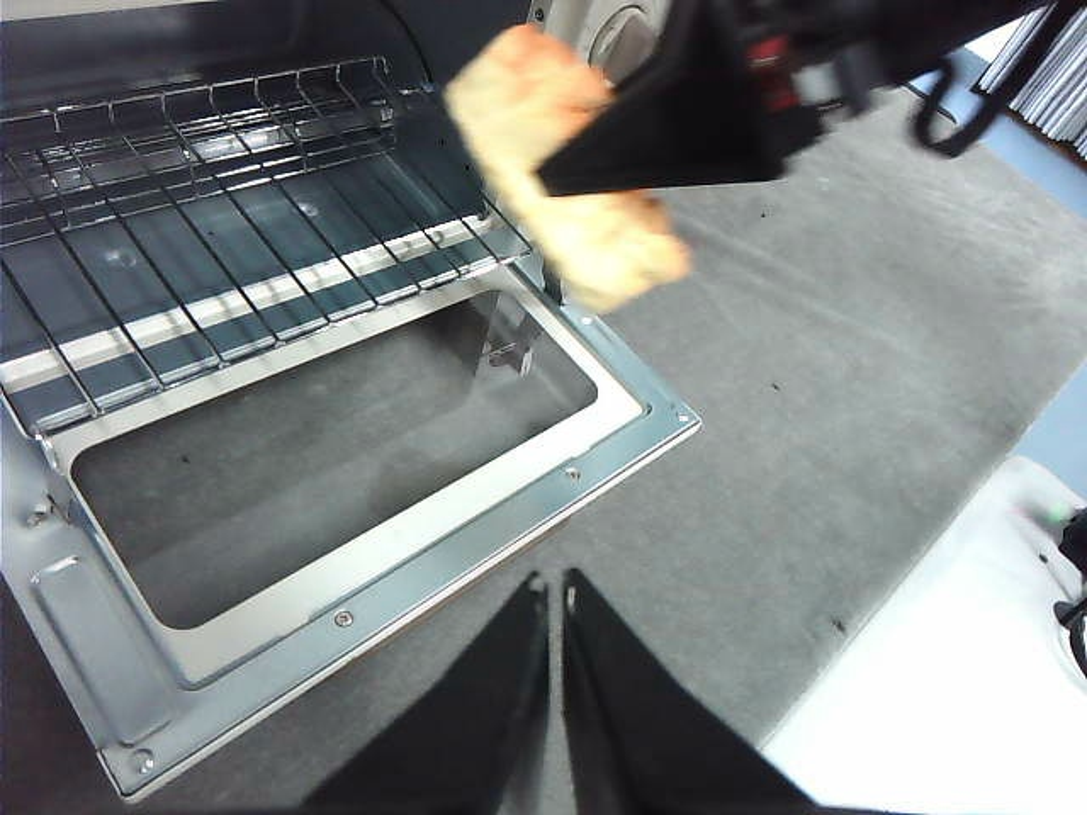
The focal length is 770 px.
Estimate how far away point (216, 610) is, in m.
0.317
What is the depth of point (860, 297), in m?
0.592
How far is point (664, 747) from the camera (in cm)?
7.3
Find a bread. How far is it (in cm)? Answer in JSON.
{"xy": [527, 94], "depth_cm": 23.9}
